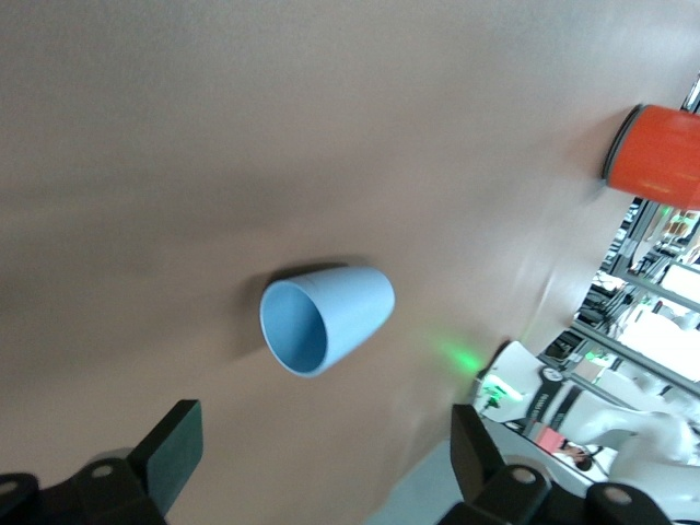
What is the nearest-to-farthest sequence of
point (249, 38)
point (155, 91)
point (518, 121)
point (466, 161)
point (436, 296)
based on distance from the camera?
point (155, 91) < point (249, 38) < point (466, 161) < point (518, 121) < point (436, 296)

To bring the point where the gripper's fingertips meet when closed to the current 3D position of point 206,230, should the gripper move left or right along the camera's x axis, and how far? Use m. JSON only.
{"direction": "left", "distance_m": 0.087}

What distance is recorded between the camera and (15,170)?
19.4 centimetres

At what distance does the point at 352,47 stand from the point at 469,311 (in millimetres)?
513

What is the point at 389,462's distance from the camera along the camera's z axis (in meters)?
0.77

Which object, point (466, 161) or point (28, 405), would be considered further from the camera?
point (466, 161)

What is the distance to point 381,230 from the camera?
42.5 centimetres

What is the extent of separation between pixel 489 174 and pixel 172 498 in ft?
1.67

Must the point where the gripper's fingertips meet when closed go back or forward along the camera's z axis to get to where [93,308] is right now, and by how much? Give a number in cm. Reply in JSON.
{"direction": "forward", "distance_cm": 8.5}

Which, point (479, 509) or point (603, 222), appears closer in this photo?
point (479, 509)

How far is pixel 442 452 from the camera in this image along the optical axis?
973 mm

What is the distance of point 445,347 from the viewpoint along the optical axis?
707 millimetres

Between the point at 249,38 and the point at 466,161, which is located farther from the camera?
the point at 466,161

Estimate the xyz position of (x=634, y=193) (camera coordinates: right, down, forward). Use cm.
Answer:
(61.5, -16.2, 91.7)

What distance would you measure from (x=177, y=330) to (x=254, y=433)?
0.17 m

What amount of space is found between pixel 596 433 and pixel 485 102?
73.8 cm

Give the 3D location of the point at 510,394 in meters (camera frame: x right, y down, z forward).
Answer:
(0.345, 0.280, 0.929)

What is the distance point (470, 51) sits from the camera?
401 millimetres

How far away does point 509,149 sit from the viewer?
549 millimetres

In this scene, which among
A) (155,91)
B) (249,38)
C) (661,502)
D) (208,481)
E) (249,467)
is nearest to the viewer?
(155,91)

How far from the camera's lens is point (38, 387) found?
0.809 feet

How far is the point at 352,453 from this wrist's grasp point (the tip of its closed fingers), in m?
0.51

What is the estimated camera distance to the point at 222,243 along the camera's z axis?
0.30 meters

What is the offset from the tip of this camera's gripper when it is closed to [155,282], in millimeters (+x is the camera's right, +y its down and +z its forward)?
(-116, -52, 107)

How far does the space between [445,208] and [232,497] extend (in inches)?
15.62

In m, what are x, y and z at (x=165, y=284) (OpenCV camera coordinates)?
(-0.123, 0.012, 0.277)

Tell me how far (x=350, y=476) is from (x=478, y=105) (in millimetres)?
561
